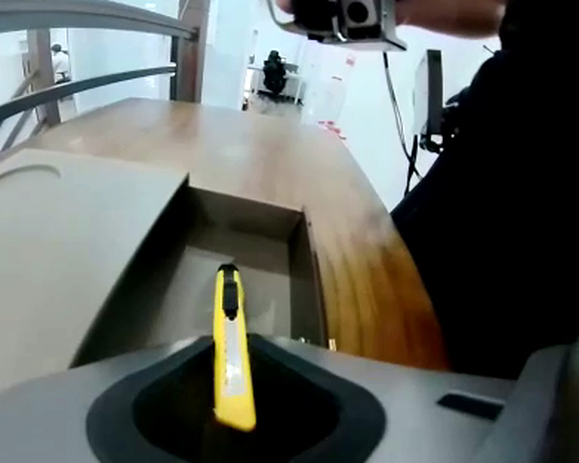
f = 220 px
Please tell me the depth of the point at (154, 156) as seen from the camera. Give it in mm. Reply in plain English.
Maybe 269 mm.

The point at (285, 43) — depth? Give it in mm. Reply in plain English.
I'd estimate 4385 mm.

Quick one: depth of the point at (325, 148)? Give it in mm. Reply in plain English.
Around 465 mm.

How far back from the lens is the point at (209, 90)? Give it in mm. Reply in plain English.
Its depth is about 2744 mm.

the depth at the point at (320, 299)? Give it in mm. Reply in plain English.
It's roughly 124 mm from the lens.

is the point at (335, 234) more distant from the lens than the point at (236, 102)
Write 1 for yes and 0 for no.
0

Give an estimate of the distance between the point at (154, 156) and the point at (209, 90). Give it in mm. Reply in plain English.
I'd say 3256 mm.

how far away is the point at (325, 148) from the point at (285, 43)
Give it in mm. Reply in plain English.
Estimated: 5738 mm.

